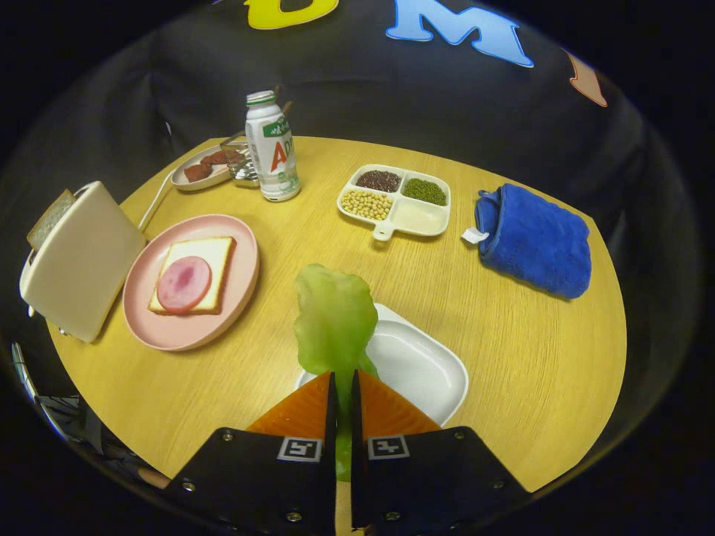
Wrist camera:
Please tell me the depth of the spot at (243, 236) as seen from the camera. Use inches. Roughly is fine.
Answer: Approximately 11 in.
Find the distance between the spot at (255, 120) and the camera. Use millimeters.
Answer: Approximately 224 mm.
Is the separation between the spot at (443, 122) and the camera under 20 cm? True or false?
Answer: False.
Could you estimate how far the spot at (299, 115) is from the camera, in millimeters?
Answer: Approximately 526 mm.
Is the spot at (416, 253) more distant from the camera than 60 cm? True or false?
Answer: False.
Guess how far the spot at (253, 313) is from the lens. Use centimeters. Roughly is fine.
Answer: Approximately 24 cm.
